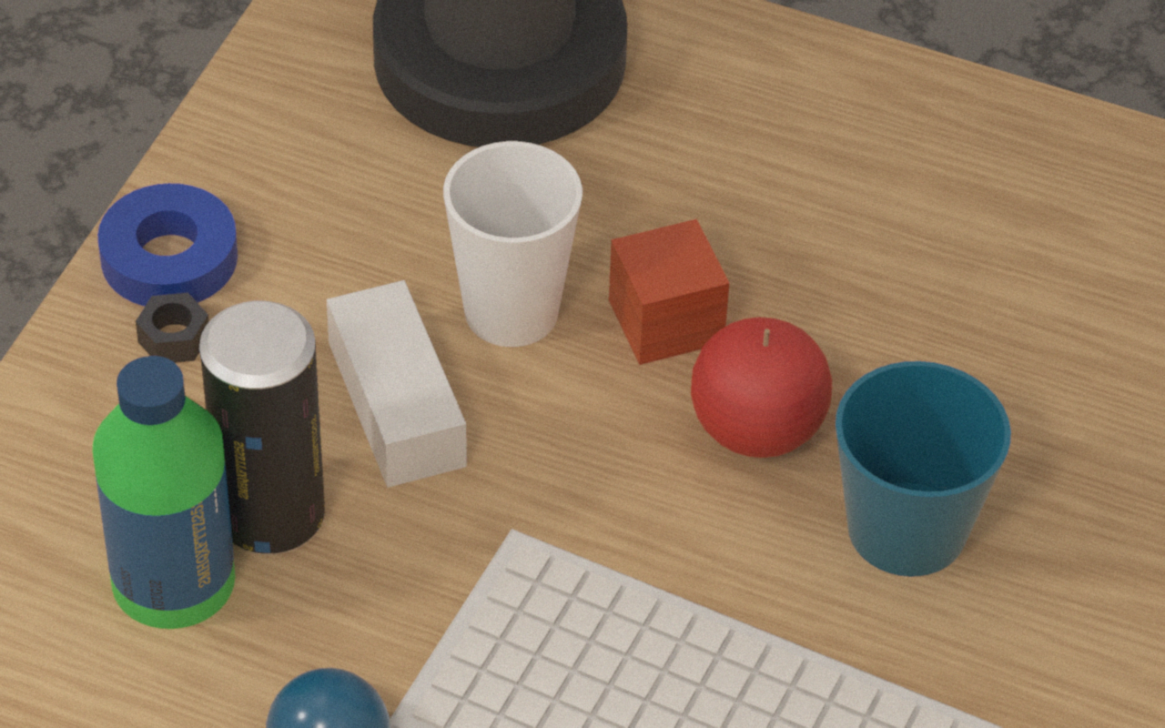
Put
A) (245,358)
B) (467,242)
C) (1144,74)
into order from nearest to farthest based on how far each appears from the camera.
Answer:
(245,358) < (467,242) < (1144,74)

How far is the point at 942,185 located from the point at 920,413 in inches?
8.21

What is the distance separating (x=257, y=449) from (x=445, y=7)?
328mm

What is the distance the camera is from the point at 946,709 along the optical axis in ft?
5.074

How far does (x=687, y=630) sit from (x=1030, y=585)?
17.3cm

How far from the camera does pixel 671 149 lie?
1797 millimetres

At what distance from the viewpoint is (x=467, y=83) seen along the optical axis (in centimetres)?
177.7

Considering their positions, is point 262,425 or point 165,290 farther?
point 165,290

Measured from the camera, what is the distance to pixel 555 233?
5.361ft

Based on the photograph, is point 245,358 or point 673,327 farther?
point 673,327

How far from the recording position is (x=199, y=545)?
60.76 inches

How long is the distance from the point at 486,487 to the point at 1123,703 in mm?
328

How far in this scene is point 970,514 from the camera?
157.8cm

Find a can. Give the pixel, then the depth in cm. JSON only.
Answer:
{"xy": [267, 423], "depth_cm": 153.2}

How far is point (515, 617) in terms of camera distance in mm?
1575

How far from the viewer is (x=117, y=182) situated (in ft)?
8.582

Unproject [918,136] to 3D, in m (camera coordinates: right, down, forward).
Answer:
(0.183, -0.124, 1.808)

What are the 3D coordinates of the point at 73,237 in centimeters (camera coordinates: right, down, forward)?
(-39.5, -9.8, 257.6)
